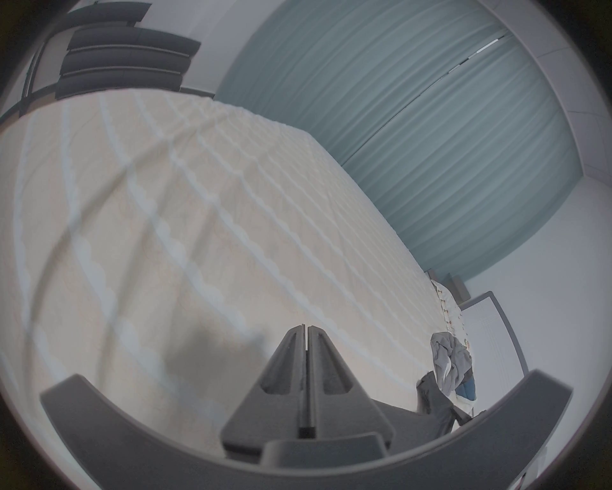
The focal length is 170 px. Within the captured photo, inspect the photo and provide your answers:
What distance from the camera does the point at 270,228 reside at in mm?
240

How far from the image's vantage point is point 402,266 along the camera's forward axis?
0.664 metres

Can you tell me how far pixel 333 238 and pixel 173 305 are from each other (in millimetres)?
304

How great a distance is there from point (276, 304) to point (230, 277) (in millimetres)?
60

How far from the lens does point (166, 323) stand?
9.8 centimetres

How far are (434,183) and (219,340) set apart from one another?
1.637 meters

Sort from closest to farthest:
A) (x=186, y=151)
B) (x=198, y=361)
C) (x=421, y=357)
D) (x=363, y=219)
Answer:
(x=198, y=361), (x=186, y=151), (x=421, y=357), (x=363, y=219)

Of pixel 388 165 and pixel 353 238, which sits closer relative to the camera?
pixel 353 238

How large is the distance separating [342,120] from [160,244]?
1.488 metres

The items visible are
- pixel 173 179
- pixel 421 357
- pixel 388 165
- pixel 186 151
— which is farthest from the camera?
pixel 388 165

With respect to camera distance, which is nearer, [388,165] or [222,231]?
[222,231]

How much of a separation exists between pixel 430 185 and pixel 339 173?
92.4 centimetres

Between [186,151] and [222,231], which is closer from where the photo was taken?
[222,231]

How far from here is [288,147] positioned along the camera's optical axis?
510 millimetres

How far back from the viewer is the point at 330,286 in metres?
0.259

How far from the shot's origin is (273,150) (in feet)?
1.348

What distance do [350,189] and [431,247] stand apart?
3.907ft

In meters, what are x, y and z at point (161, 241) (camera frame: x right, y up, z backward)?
(-0.136, 0.003, -0.125)

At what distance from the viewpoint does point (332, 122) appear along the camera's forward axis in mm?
1158

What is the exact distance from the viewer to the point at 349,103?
41.17 inches

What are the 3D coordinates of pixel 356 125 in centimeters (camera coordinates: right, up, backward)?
(40.9, 96.0, -111.3)

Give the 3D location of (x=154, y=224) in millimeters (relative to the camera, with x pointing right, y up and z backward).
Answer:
(-147, 20, -125)

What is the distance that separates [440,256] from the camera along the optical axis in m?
1.378
